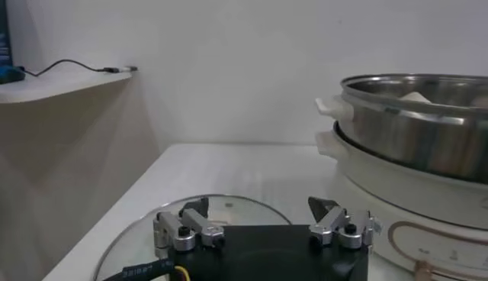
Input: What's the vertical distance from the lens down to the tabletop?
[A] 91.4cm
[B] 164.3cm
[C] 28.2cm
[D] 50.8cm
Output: C
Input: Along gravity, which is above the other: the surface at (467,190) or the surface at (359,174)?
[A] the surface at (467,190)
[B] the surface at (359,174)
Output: A
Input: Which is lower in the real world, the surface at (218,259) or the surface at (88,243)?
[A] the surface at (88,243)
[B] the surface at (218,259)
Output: A
